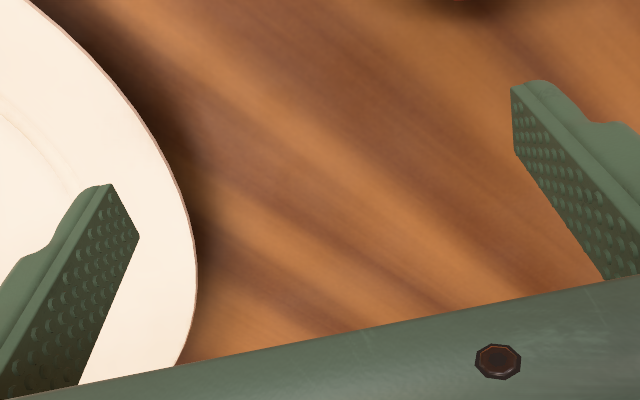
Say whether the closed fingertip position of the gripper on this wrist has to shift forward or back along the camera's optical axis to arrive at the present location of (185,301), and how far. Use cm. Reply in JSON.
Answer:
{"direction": "forward", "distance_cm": 7.9}

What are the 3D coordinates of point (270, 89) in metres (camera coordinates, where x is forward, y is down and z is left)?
(0.208, -0.042, 0.019)

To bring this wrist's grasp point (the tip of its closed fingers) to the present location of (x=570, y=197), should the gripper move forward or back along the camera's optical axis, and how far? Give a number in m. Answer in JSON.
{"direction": "back", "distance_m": 0.040}

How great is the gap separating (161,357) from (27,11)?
153 millimetres

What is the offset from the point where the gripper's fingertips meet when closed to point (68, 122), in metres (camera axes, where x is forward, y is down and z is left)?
(0.041, -0.018, 0.087)

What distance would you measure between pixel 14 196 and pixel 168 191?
71 mm

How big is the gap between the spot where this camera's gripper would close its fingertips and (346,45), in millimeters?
69

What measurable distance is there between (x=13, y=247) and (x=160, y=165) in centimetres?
9.0

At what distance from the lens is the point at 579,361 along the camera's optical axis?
55mm

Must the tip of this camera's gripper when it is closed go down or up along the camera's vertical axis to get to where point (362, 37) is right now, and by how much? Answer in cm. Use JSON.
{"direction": "up", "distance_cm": 5.0}

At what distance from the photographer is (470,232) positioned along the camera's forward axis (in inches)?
9.53

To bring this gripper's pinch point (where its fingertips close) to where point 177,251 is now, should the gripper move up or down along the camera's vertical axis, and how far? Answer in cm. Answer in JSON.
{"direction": "down", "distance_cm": 3.0}

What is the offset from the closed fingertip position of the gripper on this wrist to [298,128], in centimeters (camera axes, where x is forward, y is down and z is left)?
(6.4, -1.9, 0.6)

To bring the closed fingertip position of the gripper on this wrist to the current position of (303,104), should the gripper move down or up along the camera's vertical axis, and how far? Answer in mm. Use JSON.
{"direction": "up", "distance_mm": 28}

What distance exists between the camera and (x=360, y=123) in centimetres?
21.6

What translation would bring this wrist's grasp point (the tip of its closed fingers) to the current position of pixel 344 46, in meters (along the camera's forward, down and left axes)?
(0.048, -0.047, -0.011)

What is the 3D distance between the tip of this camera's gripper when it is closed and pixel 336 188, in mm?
78

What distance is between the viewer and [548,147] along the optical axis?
0.121 meters

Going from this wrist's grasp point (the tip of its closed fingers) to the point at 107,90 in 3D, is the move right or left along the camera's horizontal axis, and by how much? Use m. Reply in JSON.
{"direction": "left", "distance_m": 0.070}

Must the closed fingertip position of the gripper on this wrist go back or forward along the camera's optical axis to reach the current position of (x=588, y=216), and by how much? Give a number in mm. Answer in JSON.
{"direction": "back", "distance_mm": 47}
